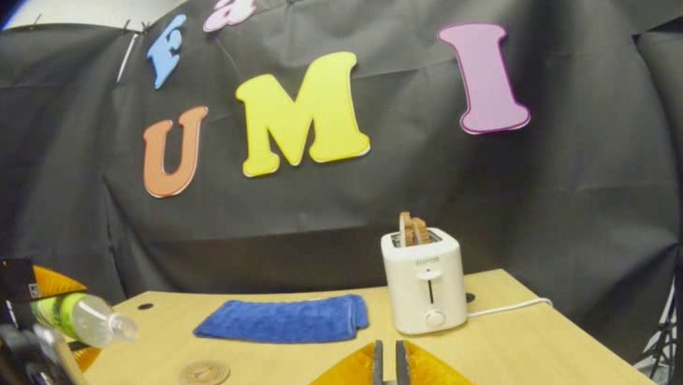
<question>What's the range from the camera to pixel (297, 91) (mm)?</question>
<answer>747</answer>
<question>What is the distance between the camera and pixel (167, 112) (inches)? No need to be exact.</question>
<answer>36</answer>
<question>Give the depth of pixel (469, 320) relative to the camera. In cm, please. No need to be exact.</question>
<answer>42</answer>
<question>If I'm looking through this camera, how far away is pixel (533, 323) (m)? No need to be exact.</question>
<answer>0.35</answer>
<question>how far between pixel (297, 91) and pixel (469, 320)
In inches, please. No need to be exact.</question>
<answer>28</answer>
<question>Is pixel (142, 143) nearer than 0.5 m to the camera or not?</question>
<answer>no</answer>
